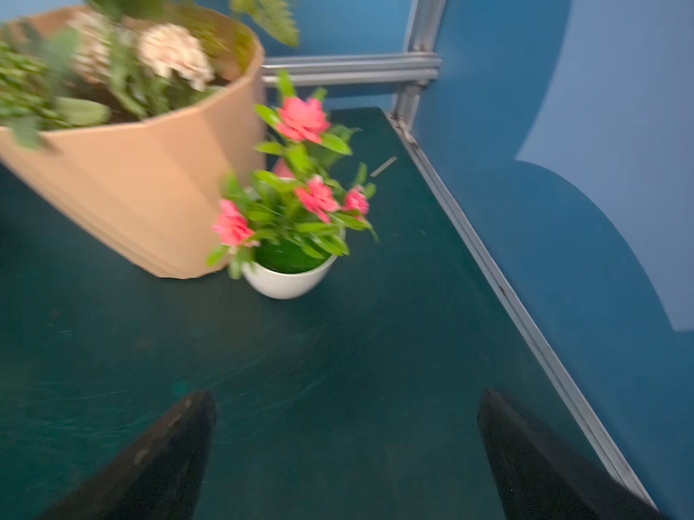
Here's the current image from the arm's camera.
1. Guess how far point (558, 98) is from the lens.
That's 30.5 centimetres.
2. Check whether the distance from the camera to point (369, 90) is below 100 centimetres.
yes
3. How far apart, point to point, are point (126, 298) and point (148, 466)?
~28.9 centimetres
